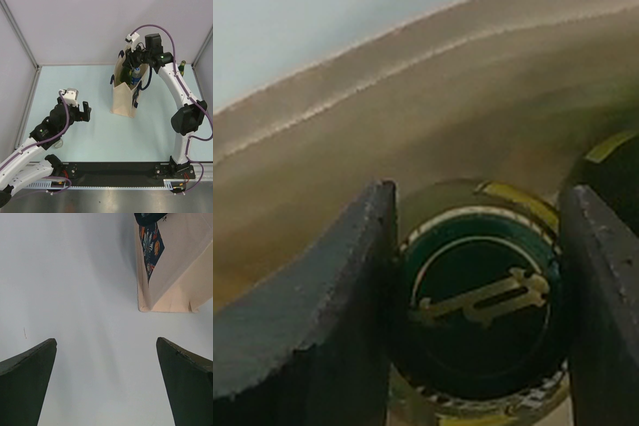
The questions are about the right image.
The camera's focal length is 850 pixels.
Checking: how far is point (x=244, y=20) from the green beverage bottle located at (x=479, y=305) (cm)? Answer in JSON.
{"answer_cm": 37.5}
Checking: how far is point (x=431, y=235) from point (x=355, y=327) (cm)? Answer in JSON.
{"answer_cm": 2.5}
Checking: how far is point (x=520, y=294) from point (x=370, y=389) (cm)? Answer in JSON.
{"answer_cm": 2.4}
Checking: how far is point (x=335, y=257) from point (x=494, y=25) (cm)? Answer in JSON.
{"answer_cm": 11.5}
